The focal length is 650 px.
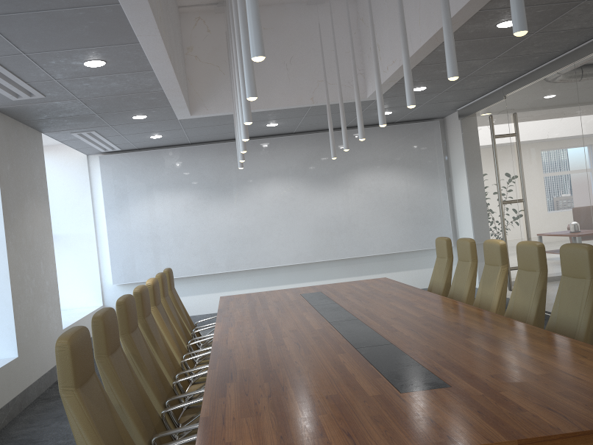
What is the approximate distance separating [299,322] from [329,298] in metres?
1.50

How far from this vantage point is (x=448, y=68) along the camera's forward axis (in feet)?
14.2

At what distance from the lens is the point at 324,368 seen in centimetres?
405

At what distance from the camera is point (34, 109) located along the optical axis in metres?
7.78

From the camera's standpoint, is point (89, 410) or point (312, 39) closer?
point (89, 410)

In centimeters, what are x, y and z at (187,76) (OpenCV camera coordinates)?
(-158, -212, 941)

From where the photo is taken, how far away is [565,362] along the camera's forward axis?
3.62m

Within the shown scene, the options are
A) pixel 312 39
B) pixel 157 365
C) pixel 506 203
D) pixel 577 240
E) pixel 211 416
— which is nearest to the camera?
pixel 211 416

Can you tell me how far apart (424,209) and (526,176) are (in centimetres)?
325

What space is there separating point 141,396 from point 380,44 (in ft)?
19.5

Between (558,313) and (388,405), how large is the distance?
2.69 metres

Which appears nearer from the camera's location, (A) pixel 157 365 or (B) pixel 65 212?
(A) pixel 157 365

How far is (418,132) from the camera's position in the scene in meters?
12.8

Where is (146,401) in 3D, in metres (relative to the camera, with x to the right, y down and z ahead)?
(-0.97, 1.16, 4.19)

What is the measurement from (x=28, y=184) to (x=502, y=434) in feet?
24.4

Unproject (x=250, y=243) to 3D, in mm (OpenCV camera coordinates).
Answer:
(-882, 394, 12463)

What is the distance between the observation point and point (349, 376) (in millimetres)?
3781

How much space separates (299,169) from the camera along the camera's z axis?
41.2 ft

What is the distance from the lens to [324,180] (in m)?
12.6

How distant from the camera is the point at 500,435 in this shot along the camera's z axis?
261 centimetres

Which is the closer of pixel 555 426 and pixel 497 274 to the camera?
pixel 555 426

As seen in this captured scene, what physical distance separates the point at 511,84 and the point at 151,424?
25.4 feet

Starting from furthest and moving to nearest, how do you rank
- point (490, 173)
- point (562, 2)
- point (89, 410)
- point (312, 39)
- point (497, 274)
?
point (490, 173) > point (312, 39) > point (497, 274) > point (562, 2) > point (89, 410)
